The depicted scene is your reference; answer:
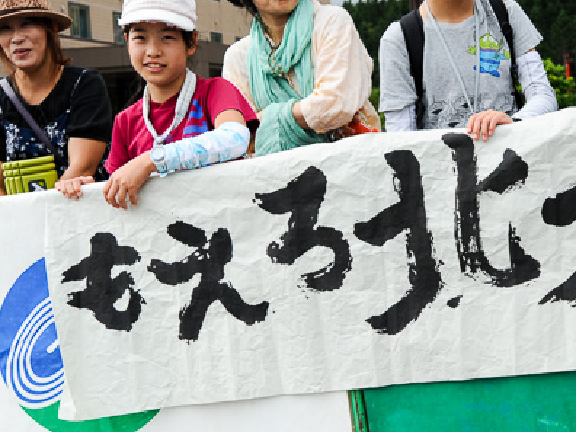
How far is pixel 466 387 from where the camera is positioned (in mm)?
2528

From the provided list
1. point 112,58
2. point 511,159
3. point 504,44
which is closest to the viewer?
point 511,159

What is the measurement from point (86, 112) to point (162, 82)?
0.49 metres

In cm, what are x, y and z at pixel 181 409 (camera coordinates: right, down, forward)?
(-35, 65, 276)

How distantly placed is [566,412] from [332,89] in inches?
57.3

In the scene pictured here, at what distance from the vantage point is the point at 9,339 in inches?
114

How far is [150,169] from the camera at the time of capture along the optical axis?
2.67m

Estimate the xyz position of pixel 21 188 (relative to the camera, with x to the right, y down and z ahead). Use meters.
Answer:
(-1.09, -0.12, 3.38)

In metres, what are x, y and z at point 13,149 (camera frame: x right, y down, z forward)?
(-1.14, -0.28, 3.43)

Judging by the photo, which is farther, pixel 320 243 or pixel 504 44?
pixel 504 44

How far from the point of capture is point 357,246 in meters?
2.54

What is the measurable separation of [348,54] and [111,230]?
118 cm

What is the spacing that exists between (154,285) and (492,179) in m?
1.16

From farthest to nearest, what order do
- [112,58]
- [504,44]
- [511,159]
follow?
[112,58] > [504,44] > [511,159]

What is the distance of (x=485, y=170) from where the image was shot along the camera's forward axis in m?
2.44

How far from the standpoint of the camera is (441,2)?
3.05m

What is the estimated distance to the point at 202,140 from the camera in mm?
2701

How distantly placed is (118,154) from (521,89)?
158 cm

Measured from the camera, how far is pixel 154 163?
2647mm

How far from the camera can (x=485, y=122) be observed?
2.41 m

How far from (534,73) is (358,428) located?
1485mm

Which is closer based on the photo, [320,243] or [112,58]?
[320,243]
